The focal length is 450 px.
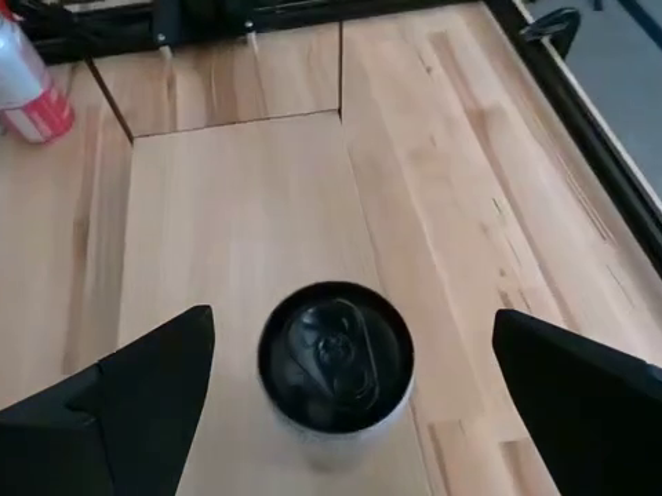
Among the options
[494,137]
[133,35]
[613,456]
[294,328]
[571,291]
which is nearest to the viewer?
[613,456]

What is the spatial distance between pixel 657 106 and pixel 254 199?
1905mm

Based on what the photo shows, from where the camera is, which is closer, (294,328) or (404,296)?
(294,328)

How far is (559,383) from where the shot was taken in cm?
8.3

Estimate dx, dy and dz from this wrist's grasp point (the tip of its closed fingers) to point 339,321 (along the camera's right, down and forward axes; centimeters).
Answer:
(-0.5, 0.8, 5.1)

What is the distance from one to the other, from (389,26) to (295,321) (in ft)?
1.701

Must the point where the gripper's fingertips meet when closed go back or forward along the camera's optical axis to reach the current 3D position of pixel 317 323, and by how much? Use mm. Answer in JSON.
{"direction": "forward", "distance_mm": 51}

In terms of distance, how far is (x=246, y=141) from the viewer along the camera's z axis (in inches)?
16.38

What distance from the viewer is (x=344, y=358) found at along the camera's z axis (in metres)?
0.155

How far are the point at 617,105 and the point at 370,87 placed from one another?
1.618 m

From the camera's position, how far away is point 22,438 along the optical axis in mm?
46

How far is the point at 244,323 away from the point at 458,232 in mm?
211

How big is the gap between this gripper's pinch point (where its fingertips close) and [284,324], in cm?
5.7

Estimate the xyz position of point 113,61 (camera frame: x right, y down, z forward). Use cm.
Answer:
(-27.1, -23.2, 54.7)

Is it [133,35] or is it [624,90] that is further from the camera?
[624,90]

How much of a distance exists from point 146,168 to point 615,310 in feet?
1.382

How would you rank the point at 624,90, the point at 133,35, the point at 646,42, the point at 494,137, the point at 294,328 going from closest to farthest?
the point at 294,328
the point at 494,137
the point at 133,35
the point at 624,90
the point at 646,42

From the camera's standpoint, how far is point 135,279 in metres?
0.345

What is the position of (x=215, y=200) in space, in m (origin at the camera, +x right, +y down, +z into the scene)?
(-0.099, -0.041, 0.381)

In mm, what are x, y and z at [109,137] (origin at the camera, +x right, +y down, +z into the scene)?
(-243, -122, 483)

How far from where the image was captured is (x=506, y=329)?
10.2 centimetres

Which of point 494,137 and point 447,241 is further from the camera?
point 494,137

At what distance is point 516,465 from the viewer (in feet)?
1.035

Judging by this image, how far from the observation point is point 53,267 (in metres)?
0.402

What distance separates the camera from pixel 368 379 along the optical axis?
0.152 metres

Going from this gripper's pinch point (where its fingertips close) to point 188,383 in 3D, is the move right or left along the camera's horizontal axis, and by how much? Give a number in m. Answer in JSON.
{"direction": "left", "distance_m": 0.037}

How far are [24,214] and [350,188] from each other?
1.066 ft
